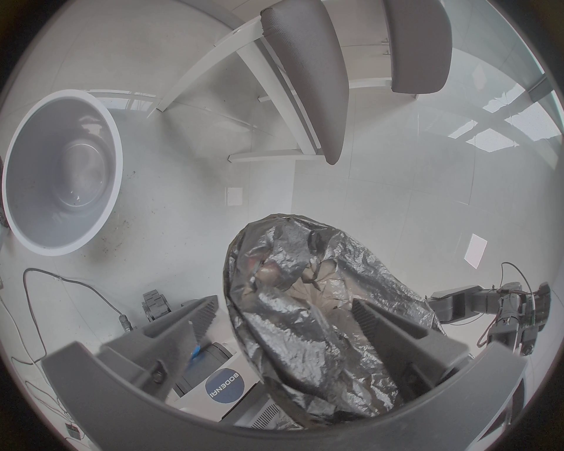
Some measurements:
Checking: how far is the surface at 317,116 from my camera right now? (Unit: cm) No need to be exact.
About 24 centimetres
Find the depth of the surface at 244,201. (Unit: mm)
About 742 millimetres
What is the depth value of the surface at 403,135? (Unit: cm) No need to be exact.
About 66 centimetres
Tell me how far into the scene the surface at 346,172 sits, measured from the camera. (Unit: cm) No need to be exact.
About 90 centimetres
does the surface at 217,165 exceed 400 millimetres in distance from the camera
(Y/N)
Y
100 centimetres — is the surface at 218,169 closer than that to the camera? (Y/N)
Y
